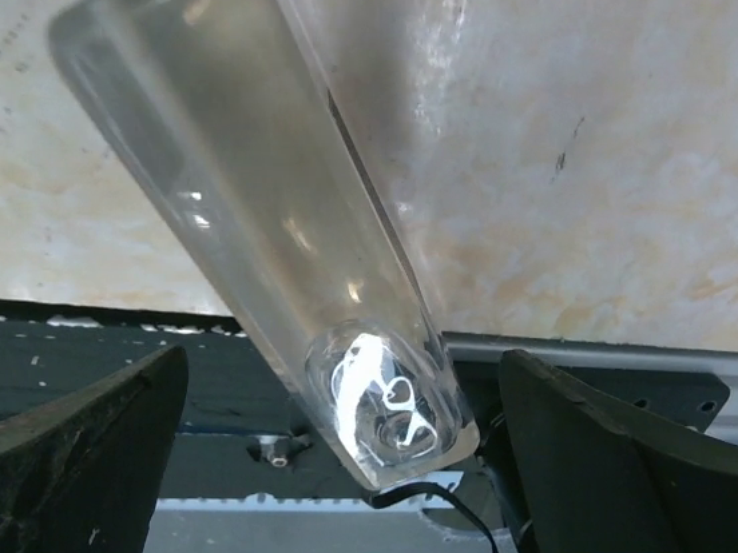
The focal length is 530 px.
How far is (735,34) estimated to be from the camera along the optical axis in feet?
0.591

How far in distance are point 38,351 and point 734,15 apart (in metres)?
0.292

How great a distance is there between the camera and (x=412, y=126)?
18.5 centimetres

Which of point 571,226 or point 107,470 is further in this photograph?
point 571,226

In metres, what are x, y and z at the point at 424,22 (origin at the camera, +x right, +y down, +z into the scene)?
(0.018, -0.081, 0.167)

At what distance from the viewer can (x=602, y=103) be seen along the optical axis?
0.188 m

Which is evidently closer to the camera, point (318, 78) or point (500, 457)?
point (318, 78)

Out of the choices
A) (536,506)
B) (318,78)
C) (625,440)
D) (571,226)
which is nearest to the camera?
(625,440)

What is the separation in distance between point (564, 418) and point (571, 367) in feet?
0.530

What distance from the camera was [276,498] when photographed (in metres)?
0.285

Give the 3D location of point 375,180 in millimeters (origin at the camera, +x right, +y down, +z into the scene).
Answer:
(2, -35, 195)

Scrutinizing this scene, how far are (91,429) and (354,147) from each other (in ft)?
0.420

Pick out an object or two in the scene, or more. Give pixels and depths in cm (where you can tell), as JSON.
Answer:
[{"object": "table", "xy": [627, 164], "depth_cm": 20.2}, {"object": "transparent bottle", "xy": [265, 191]}]

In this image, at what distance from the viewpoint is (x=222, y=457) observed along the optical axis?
261 millimetres

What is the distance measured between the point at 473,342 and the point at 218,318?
116 mm

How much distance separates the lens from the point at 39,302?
0.683ft

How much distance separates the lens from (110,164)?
0.595 feet

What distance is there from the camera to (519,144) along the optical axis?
19.3cm
